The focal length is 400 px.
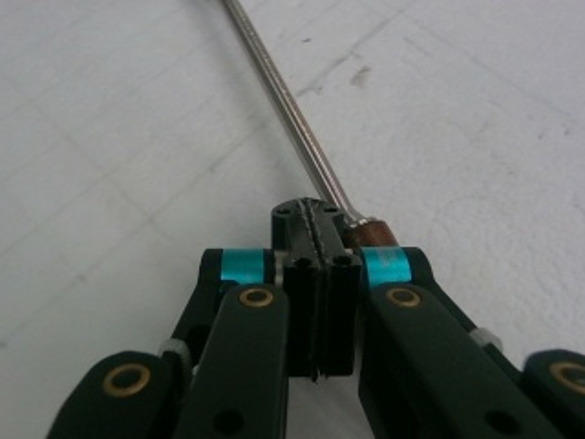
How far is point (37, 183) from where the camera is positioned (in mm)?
110

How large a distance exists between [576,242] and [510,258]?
0.023 metres

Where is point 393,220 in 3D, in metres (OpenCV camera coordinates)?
(0.030, 0.000, 0.120)

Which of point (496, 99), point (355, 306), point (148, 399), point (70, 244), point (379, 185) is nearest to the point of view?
point (148, 399)

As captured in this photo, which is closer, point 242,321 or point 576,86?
point 242,321

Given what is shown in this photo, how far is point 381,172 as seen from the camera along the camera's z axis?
0.417 feet

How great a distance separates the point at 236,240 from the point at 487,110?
0.100 m

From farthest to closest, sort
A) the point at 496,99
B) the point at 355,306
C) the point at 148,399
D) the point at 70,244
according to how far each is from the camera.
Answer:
the point at 496,99 → the point at 70,244 → the point at 355,306 → the point at 148,399

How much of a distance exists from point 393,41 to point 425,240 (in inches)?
3.19

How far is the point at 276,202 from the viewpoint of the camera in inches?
4.65

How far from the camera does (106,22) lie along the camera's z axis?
0.139m

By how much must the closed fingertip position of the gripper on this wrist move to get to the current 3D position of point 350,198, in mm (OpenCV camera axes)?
(17, -13, 9)

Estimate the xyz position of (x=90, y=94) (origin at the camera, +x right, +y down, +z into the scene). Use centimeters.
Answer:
(-6.7, -4.1, 12.6)

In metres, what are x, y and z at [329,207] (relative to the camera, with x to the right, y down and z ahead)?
(0.009, -0.003, 0.096)

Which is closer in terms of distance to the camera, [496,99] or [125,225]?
[125,225]

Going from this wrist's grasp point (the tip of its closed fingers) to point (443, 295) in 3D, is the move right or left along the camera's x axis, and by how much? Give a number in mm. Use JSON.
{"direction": "right", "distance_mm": 29}

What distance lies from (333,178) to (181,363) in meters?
0.075

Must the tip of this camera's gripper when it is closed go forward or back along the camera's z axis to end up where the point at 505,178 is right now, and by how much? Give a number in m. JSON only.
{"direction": "forward", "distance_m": 0.019}

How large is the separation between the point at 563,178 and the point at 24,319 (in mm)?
165

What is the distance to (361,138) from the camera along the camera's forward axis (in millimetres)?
132

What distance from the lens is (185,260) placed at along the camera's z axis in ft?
0.351

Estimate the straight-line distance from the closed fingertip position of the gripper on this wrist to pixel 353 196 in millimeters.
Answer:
24

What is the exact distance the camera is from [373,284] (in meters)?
0.080

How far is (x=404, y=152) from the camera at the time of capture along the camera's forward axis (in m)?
0.131

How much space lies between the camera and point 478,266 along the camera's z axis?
117mm

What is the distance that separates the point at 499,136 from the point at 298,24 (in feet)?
0.270

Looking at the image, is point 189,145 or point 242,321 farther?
point 189,145
